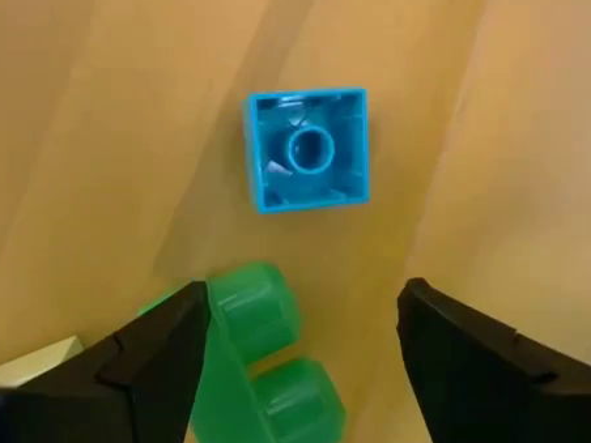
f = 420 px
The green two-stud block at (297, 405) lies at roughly 12.5 cm from the camera.
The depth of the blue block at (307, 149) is 11.8 cm.
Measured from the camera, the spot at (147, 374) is 6.3 cm away.
